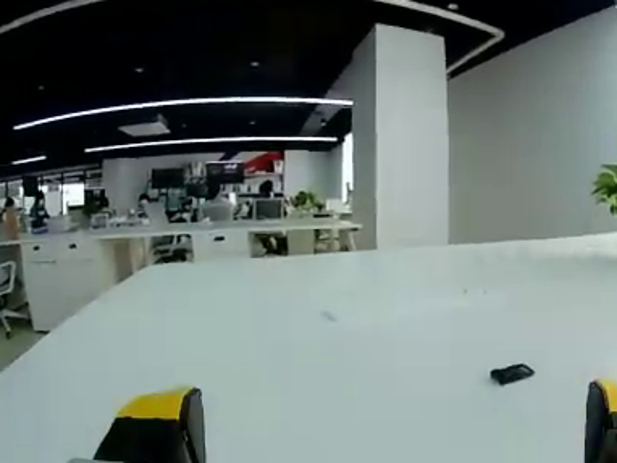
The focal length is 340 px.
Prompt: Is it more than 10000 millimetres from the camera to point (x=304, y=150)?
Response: No.

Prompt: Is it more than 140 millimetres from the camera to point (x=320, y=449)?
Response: Yes.

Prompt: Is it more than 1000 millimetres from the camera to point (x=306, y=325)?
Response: No.

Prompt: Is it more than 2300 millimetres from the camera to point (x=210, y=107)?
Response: Yes.

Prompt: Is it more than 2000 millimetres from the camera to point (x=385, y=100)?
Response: Yes.

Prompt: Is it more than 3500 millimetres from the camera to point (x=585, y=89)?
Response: No.

